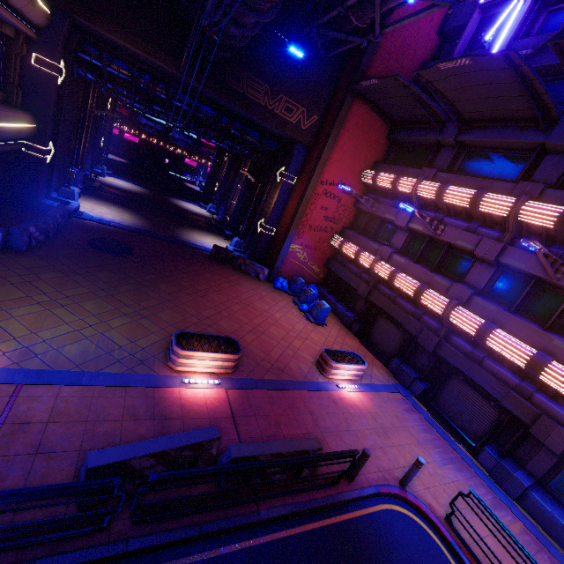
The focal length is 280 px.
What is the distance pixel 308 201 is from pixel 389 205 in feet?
16.4

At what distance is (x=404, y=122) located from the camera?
17062 millimetres

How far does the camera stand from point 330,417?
967 cm

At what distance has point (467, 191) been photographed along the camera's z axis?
1262 cm

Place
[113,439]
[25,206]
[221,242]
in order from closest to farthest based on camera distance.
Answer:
[113,439] → [25,206] → [221,242]

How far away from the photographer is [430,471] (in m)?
9.21

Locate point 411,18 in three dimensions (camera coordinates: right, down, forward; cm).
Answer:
(510, -1039, 1114)

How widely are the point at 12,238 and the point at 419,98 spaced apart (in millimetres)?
18852

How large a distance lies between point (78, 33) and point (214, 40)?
8312 mm

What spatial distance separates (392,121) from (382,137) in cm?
106

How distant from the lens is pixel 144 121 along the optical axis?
1754 inches

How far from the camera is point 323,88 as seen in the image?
57.8 feet

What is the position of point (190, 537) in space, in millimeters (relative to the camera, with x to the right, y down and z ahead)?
(-1678, 4693, 5188)

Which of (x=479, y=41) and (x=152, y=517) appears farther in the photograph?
(x=479, y=41)

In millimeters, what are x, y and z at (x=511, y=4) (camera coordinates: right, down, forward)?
(10297, -12431, 12648)

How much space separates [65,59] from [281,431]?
20259mm

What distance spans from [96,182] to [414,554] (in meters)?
29.5

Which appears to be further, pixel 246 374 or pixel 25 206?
pixel 25 206

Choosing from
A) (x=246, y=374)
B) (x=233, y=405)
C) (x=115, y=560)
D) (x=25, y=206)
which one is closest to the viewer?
(x=115, y=560)

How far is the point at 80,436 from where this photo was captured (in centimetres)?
597

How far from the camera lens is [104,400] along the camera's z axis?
692cm

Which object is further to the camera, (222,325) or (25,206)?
(25,206)

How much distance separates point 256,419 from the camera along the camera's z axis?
8.29 meters
